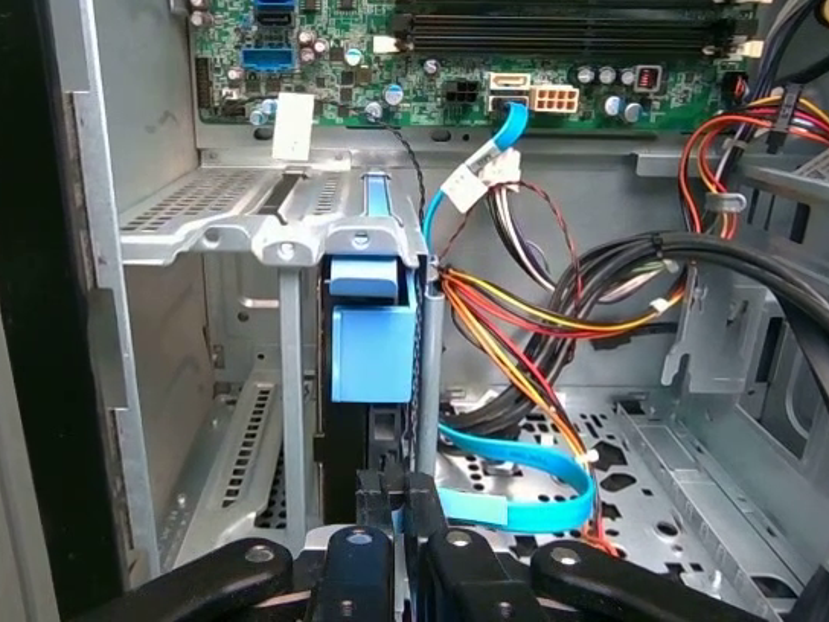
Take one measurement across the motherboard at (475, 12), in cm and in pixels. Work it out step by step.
Real span ≈ 23.6 cm
Edges: (191, 12), (756, 12)
Span in pixels = 756 - 191 = 565 px
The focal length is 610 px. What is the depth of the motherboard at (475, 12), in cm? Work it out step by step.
Depth = focal length * real span / span in pixels = 610 * 23.6 / 565 = 25.5 cm
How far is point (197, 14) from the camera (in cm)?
24.7
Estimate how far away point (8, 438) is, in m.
0.349
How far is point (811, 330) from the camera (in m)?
0.205
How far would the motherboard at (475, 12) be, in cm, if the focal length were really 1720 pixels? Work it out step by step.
Depth = focal length * real span / span in pixels = 1720 * 23.6 / 565 = 71.8 cm
